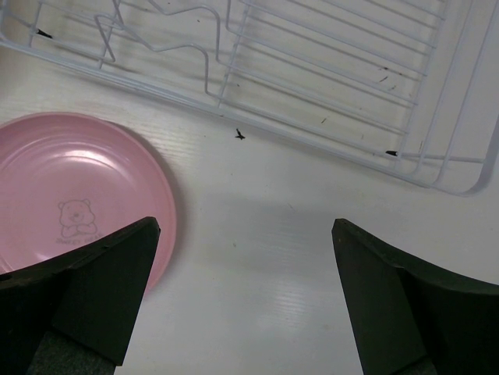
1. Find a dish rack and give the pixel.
[311, 70]
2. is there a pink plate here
Yes.
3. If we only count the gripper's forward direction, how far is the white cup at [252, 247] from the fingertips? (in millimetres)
No white cup visible.
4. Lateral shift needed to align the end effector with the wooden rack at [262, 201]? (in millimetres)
Wooden rack not visible.
